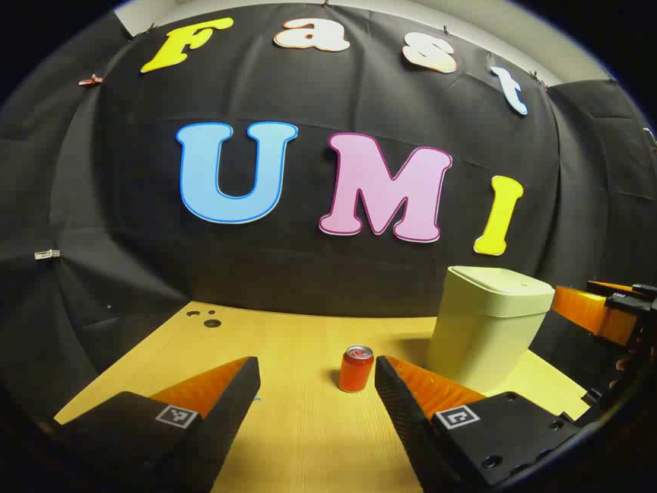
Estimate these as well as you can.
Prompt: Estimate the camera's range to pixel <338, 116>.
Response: About 56.6 cm from the camera.

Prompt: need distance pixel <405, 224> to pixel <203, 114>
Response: Estimated: 66.8 cm.

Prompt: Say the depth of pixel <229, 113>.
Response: Pixel <229, 113> sits about 53.2 cm away.

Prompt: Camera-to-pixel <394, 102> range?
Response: Estimated at 55.4 cm.

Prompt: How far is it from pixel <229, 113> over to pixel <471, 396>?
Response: Close to 74.9 cm.

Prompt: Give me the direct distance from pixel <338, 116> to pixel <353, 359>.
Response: Around 64.7 cm, point to point.

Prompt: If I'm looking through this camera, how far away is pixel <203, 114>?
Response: Close to 51.9 cm.

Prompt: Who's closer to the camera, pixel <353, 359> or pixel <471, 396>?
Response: Pixel <471, 396> is in front.

